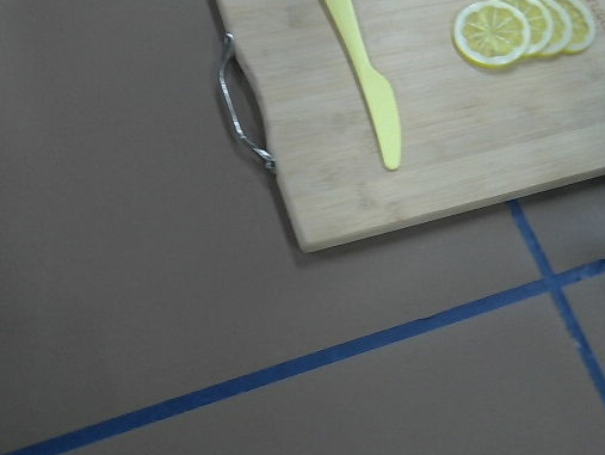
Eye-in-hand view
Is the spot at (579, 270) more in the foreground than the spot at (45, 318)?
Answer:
no
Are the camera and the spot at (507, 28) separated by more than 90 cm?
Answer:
no
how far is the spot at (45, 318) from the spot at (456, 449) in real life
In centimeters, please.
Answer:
26.9 cm
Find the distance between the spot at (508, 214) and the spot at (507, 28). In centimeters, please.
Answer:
14.9 cm
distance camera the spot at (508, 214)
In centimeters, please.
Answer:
40.7 cm
